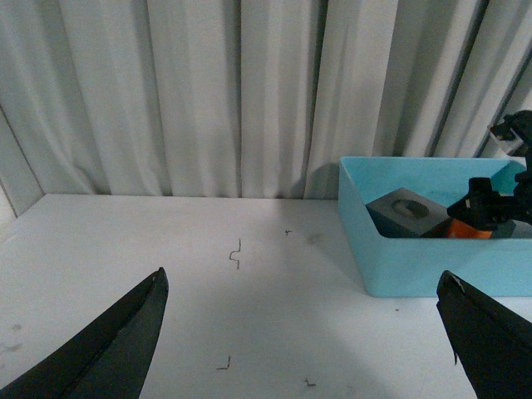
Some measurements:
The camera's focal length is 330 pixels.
Operator: Lateral shift needed to align the end effector with the blue box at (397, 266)?
Robot: Estimate: 15.0 centimeters right.
Operator: How much reach is still needed along the approach axis to get level with the blue box?
Robot: Something like 23.0 centimeters.
